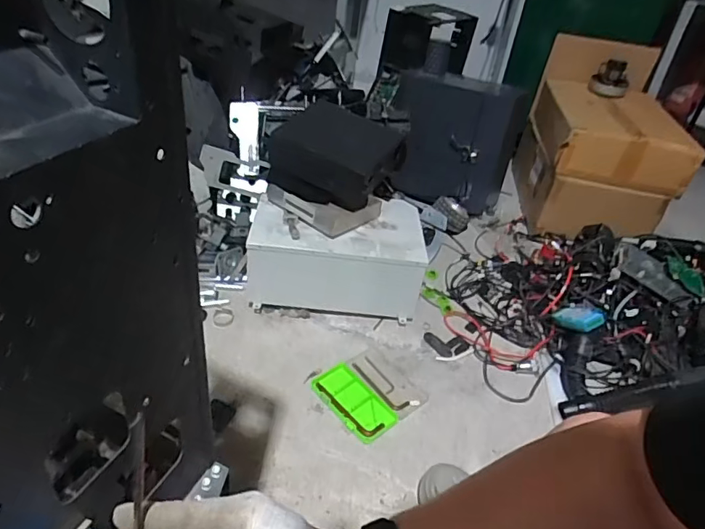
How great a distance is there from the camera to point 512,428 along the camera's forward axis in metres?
1.100

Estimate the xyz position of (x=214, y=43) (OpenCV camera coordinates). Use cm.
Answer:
(-39.8, -63.6, 143.6)

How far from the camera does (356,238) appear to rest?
4.038ft

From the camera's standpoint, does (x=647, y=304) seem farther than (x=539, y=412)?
Yes

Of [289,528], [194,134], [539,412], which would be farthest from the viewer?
[194,134]

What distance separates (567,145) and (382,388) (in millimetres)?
924

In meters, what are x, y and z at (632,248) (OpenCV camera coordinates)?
(0.780, -0.046, 1.446)

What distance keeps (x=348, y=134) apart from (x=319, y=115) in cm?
9.8

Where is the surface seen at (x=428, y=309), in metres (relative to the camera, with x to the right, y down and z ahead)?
(0.198, 0.119, 1.344)

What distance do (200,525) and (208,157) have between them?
3.649ft

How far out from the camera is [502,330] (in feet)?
4.351

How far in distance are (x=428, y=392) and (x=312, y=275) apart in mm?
381

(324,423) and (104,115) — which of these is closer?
(104,115)

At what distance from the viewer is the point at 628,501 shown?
0.355 metres

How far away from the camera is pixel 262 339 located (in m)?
1.217

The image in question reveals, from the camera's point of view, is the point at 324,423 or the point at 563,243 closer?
the point at 324,423

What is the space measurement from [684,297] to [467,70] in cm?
157.2

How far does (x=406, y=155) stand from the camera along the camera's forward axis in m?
1.635

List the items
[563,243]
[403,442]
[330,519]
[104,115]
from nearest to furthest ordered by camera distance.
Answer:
[104,115]
[330,519]
[403,442]
[563,243]

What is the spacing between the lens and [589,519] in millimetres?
350

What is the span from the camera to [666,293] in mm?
1329

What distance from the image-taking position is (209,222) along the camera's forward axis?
135.6cm

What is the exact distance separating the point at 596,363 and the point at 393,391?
50.3 cm
